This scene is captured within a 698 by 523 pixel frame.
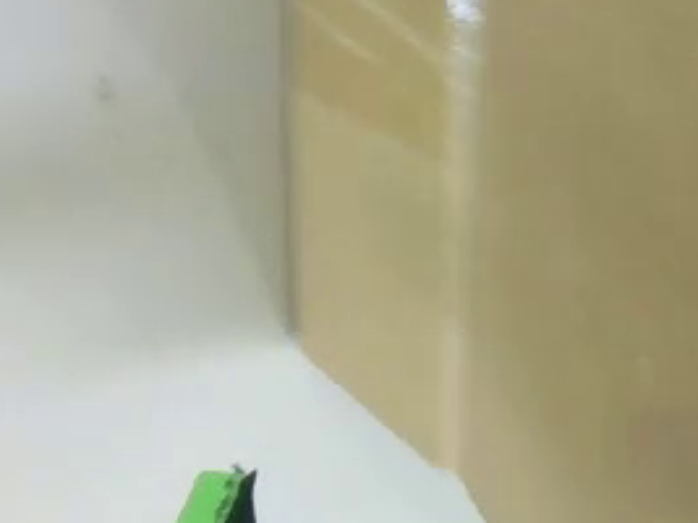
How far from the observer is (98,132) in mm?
289

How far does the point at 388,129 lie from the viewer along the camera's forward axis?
0.249 m

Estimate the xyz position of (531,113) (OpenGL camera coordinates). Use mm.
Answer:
(35, 29, -179)

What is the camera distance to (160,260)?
31.3 centimetres

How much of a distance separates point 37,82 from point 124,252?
0.207 ft

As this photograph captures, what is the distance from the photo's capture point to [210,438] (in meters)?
0.345

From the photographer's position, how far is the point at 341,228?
29.4cm

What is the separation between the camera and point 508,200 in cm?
19.5

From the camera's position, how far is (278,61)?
0.310 m

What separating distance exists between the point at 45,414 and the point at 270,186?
11.0 centimetres

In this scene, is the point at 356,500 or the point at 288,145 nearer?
the point at 288,145

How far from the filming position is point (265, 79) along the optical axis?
310 mm

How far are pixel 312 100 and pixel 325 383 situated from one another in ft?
0.383

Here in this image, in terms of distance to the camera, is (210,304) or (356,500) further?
(356,500)

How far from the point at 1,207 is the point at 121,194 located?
39mm

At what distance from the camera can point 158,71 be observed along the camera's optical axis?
292 mm

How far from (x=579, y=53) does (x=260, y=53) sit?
0.542ft

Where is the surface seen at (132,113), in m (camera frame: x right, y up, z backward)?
(-0.069, 0.046, -0.293)

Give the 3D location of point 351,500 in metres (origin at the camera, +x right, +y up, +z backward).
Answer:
(0.000, -0.099, -0.386)
